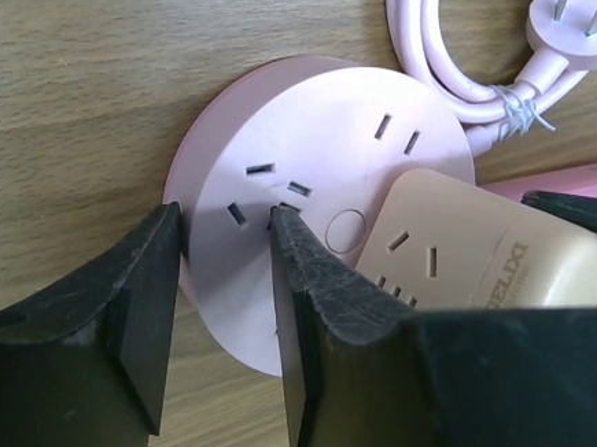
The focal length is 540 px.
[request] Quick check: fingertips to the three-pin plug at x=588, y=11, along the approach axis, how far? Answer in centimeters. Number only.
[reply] 7.9
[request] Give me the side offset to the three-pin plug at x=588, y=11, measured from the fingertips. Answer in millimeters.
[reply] right by 128
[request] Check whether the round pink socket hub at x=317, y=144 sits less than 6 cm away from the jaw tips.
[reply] yep
